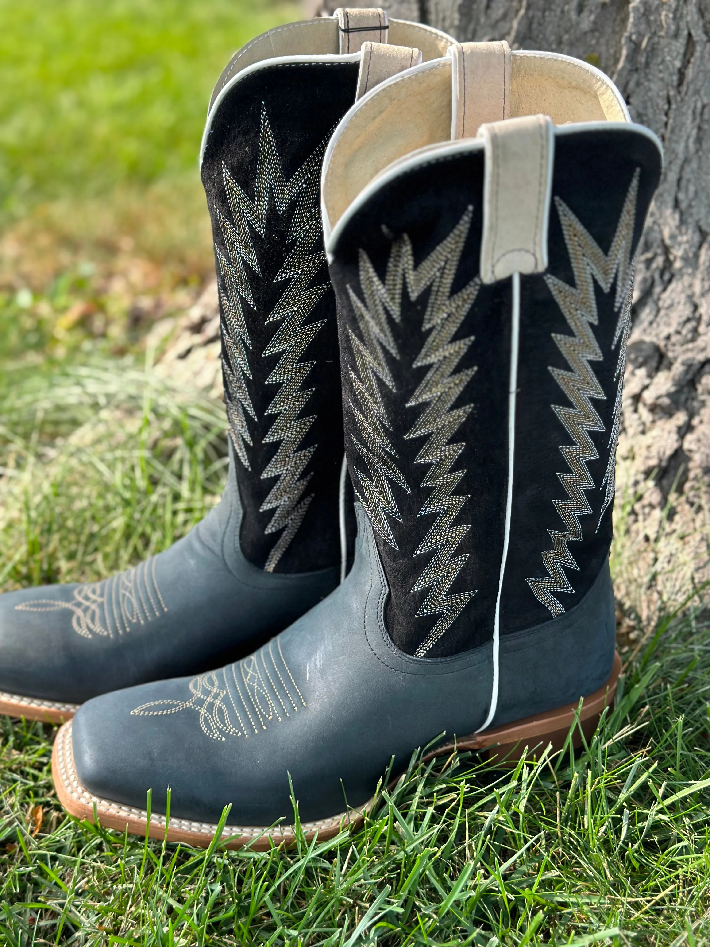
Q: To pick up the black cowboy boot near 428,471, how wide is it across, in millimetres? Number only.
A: 124
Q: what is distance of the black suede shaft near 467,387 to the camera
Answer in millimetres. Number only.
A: 549
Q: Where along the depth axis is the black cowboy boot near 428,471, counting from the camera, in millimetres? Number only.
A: 569
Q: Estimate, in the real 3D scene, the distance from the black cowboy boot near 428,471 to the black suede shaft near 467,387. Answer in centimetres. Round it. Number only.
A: 4
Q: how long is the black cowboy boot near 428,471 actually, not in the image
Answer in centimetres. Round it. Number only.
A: 37
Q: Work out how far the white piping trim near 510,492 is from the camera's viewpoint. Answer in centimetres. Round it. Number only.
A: 57
